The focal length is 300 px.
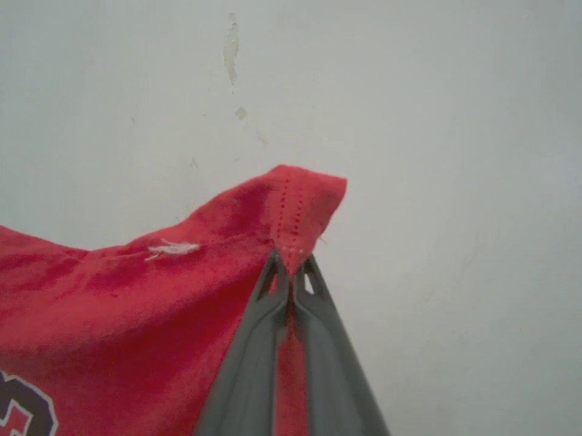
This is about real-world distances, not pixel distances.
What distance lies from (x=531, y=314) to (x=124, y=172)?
60.2cm

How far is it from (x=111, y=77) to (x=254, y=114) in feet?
0.905

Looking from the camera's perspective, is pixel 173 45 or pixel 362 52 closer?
pixel 362 52

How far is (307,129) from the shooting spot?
0.461 metres

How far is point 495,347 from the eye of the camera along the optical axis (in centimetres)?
36.3

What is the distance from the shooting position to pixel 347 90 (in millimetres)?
440

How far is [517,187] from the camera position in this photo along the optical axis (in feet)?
1.163

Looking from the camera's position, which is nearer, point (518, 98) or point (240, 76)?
point (518, 98)

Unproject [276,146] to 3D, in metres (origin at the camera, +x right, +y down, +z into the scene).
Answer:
(-0.023, -0.114, 0.479)

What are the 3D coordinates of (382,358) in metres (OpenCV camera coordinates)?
(0.124, 0.190, 0.400)

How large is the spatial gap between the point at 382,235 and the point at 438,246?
7.3 centimetres

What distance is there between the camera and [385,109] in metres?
0.419

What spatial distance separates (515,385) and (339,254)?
0.887 ft

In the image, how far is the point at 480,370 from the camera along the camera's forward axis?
0.370 m

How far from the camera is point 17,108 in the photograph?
507mm

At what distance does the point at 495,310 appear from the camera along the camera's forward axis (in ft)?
1.189

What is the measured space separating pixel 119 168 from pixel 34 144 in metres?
0.165

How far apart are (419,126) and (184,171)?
1.169 feet

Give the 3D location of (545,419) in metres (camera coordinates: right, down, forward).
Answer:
(0.315, 0.249, 0.347)

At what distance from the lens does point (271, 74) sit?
0.480m

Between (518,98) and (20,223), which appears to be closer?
(518,98)
